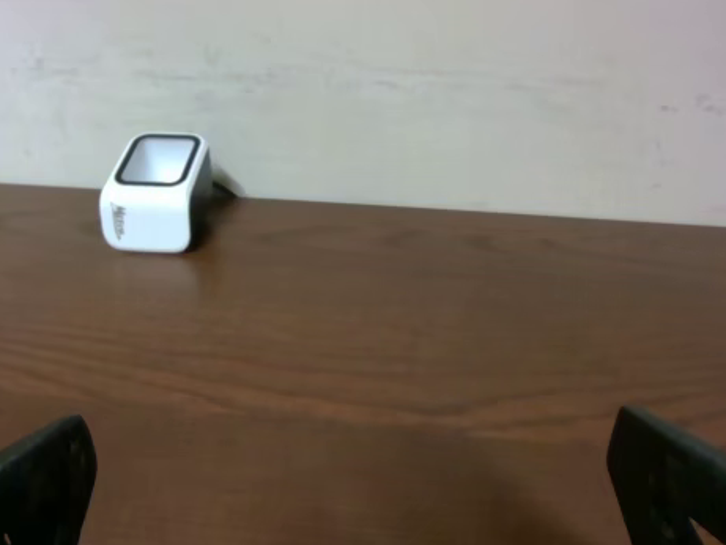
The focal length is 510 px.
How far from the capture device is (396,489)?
0.28m

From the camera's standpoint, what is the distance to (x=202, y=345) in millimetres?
376

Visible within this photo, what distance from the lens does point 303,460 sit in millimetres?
292

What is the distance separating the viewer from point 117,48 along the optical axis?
543mm

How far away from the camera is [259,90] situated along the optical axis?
556 mm

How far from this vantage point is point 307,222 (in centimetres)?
56.3

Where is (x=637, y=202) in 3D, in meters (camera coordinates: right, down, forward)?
(0.310, -0.079, 0.590)

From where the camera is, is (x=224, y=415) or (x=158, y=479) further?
(x=224, y=415)

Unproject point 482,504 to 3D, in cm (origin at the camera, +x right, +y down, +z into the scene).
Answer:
(6.3, 12.3, 27.2)

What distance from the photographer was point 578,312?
1.426 ft

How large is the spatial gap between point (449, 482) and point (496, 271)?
0.809ft

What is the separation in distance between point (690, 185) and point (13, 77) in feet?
2.54

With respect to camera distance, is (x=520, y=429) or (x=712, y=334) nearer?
(x=520, y=429)

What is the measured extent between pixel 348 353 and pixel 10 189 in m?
0.52

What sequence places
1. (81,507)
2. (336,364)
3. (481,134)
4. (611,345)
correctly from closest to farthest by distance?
(81,507), (336,364), (611,345), (481,134)

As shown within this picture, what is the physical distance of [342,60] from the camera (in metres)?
0.54

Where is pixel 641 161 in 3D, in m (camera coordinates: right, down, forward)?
(0.303, -0.121, 0.567)

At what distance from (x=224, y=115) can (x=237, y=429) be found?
38.8 cm

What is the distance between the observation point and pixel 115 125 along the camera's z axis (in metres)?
0.58

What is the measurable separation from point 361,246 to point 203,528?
319 millimetres

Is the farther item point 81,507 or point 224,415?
point 224,415

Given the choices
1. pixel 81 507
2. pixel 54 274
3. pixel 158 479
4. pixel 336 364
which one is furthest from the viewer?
pixel 54 274

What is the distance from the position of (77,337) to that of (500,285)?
0.35 meters
